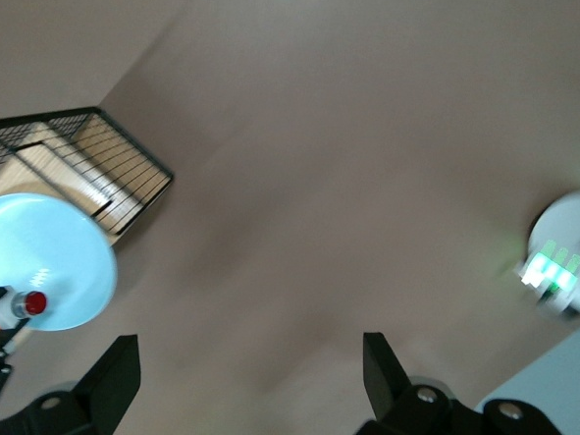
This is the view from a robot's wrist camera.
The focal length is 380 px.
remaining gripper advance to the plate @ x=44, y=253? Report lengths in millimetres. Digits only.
302

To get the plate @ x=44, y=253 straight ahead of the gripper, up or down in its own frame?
down

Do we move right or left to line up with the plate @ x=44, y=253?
left

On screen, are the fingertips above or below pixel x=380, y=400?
above

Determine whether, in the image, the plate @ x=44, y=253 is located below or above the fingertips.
above

